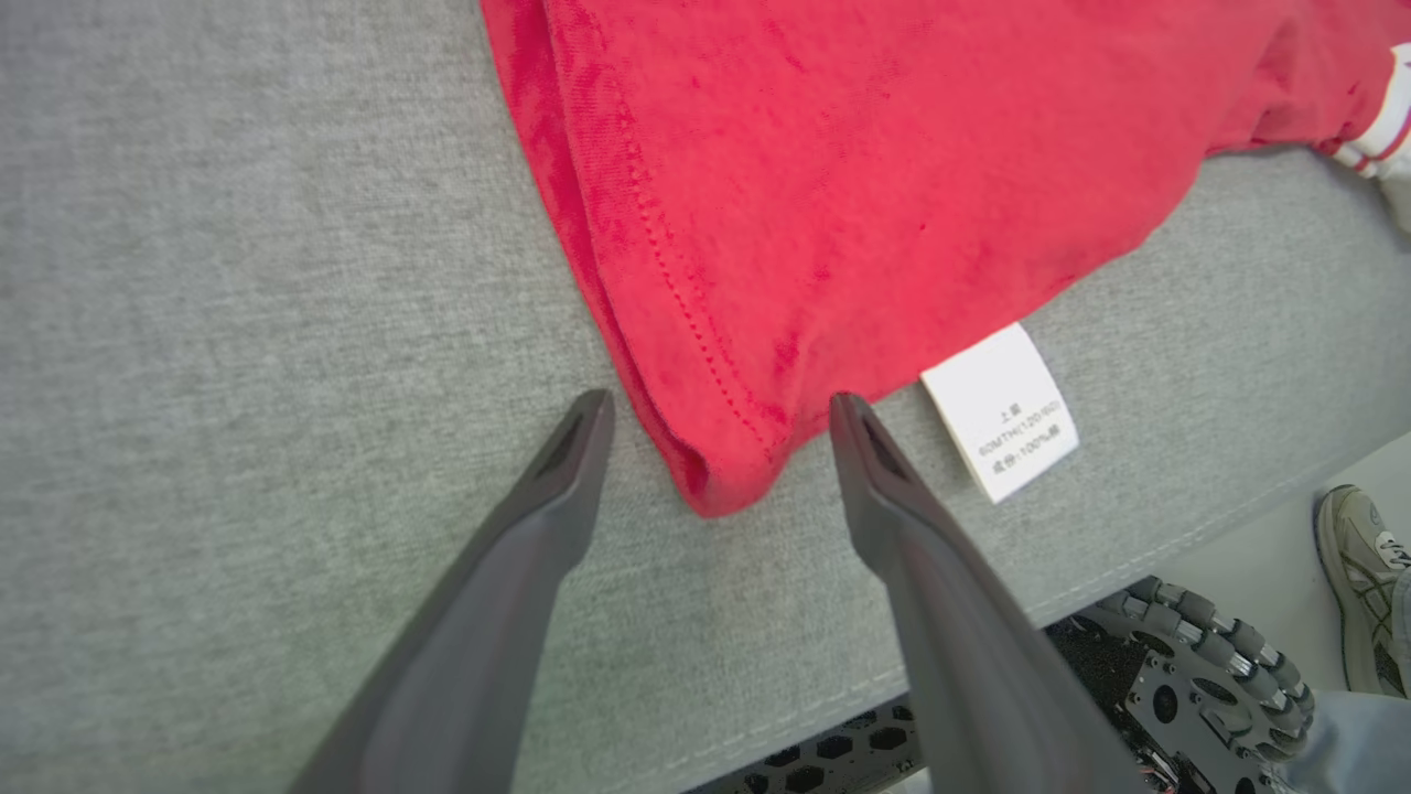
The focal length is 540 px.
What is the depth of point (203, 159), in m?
0.084
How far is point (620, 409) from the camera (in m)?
0.102
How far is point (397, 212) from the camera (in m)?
0.092
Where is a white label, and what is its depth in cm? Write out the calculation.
Location: (1001, 411)
Edges: (970, 349), (1039, 476)
Apparent size = sqrt((1039 - 970)^2 + (476 - 349)^2) = 145 px
Actual size ≈ 3.1 cm
Distance = focal length * actual size / apparent size = 540 * 3.1 / 145 = 11.5 cm
